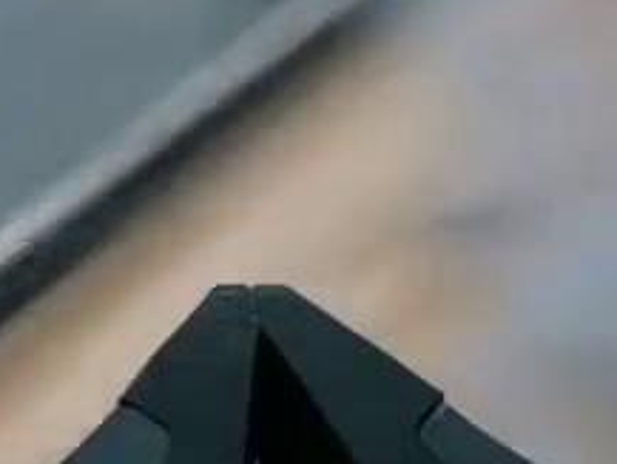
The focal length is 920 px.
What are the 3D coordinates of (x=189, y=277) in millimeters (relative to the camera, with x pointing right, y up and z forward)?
(-58, -21, 435)

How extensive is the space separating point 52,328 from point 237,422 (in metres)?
0.365

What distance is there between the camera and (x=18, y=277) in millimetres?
419

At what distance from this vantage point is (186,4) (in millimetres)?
2021

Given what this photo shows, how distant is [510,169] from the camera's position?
479 millimetres

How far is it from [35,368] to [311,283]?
131mm

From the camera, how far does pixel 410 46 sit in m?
0.537

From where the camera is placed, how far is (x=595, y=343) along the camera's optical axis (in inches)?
16.42

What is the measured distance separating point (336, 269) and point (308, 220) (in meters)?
0.031

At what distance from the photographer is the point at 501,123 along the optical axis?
49.7 centimetres

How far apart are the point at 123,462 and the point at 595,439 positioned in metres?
0.355

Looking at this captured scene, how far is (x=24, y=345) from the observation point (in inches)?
16.17

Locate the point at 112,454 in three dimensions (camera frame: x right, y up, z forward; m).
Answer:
(-0.014, -0.015, 0.064)

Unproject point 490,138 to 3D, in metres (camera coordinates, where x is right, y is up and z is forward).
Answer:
(0.091, 0.049, 0.491)

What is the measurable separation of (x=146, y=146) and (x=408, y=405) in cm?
40.2

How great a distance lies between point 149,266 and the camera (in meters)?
0.439

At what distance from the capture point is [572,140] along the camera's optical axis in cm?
48.9
